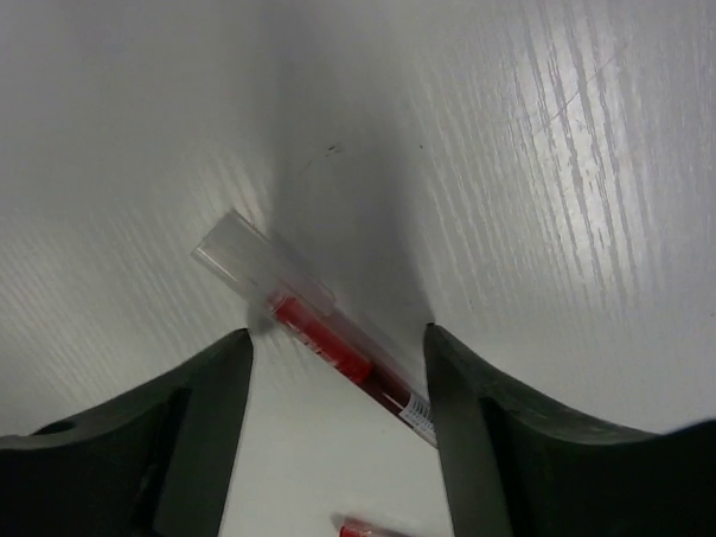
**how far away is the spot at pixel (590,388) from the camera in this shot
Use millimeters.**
154 mm

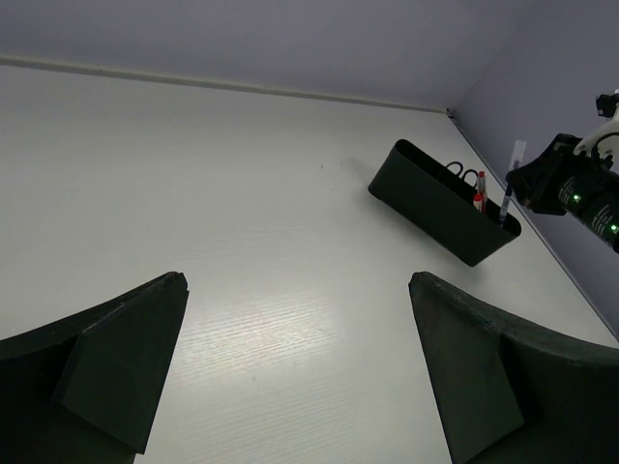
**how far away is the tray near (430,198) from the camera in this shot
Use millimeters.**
606 mm

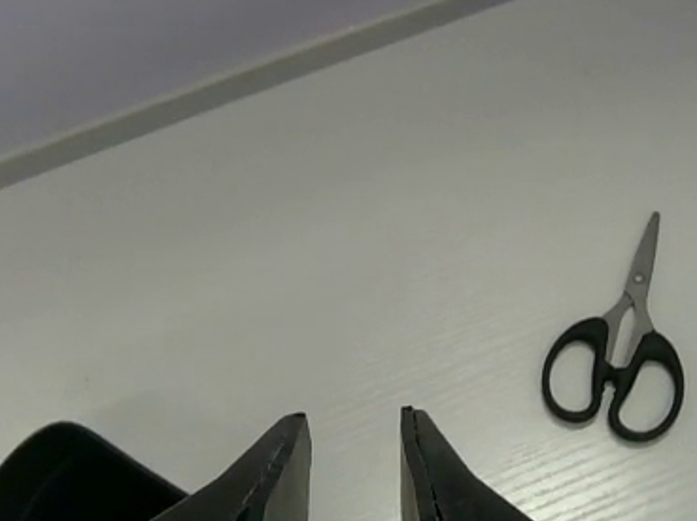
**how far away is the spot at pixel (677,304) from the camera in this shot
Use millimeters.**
327 mm

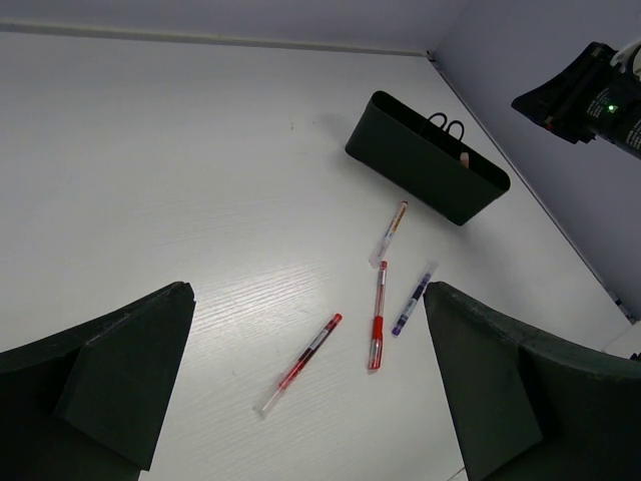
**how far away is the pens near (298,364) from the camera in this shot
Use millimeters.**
405 mm

